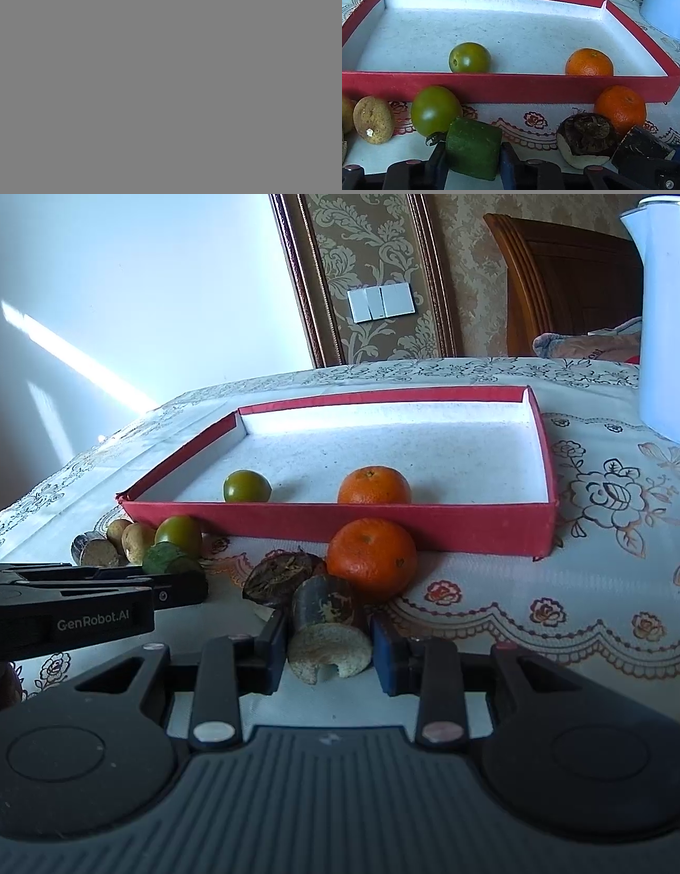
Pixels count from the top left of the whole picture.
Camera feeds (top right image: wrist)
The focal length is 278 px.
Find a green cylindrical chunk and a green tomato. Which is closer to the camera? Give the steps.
Green cylindrical chunk: pixel (475, 149), depth ~ 13.9 cm
Green tomato: pixel (436, 111), depth ~ 16.9 cm
Depths: 13.9 < 16.9
Closer: green cylindrical chunk
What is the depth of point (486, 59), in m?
0.22
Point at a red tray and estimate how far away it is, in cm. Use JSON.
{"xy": [514, 89], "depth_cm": 20.2}
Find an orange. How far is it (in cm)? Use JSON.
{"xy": [589, 62], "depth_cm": 21.6}
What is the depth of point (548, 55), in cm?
27.9
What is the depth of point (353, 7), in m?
0.35
